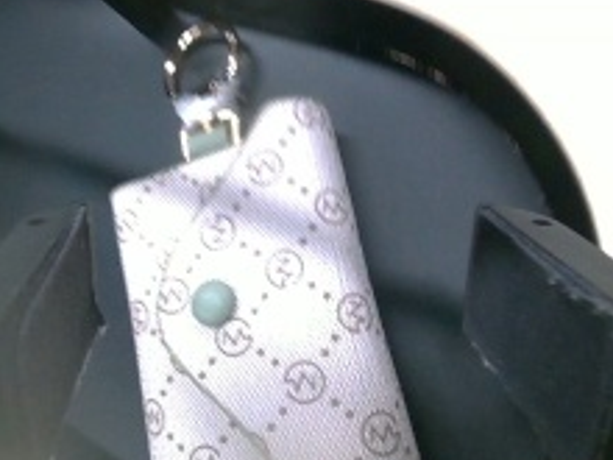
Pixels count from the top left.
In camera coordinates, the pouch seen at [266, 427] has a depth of 127 millimetres.
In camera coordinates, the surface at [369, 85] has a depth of 164 millimetres.
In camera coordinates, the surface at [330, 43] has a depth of 167 millimetres.
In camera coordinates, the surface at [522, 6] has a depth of 162 millimetres.
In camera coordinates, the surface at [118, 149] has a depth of 183 millimetres.
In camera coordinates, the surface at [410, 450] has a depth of 129 millimetres.
